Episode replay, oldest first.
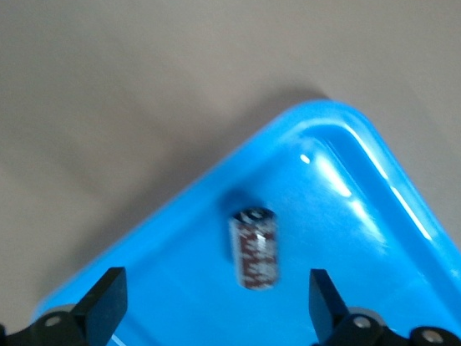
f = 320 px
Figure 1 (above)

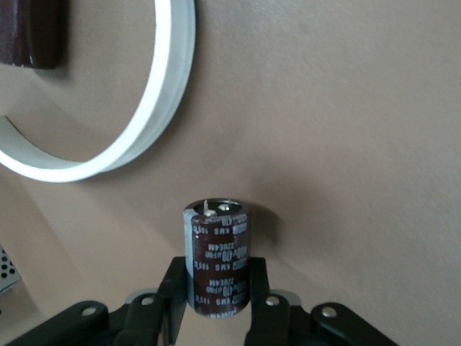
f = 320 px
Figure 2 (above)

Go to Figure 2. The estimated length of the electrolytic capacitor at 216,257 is 5.2 cm.
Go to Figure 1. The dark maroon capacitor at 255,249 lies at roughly 20.2 cm from the camera.
